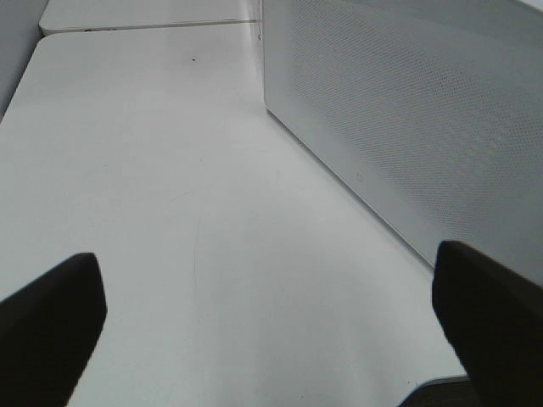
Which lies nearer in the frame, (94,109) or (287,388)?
(287,388)

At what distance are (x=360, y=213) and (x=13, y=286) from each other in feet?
1.139

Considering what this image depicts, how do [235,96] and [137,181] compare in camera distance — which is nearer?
[137,181]

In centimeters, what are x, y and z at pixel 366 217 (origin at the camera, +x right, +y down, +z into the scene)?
(10.2, 3.4, 44.2)

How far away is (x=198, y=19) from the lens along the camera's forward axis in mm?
723

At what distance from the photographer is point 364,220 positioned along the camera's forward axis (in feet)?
1.440

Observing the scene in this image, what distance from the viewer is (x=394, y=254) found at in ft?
1.351

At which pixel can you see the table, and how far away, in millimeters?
(170,213), 450 millimeters

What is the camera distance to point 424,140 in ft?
1.092

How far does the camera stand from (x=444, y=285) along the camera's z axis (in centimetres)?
11.4

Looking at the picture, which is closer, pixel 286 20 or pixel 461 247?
pixel 461 247

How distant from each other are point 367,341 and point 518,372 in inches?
11.51

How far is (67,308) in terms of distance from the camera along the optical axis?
0.103 m

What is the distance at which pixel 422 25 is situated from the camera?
0.948 feet

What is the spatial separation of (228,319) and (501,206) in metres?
0.237

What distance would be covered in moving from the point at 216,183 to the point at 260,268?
0.121m

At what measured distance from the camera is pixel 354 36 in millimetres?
352

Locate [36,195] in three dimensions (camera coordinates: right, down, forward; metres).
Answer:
(-0.259, 0.012, 0.470)

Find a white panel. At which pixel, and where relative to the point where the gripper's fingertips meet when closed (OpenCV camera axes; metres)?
(407, 111), offset (0.110, -0.090, 0.214)
